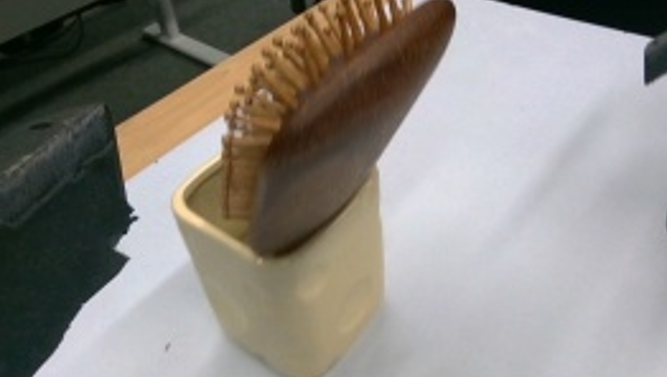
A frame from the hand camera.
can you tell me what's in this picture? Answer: a wooden hairbrush is sticking out of a cream container on a white surface, with dark gripper parts at the edges.
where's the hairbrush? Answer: in the cream container
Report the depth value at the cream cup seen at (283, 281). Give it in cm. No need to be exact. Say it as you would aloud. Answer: twenty-five centimetres
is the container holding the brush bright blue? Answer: no, it's cream coloured
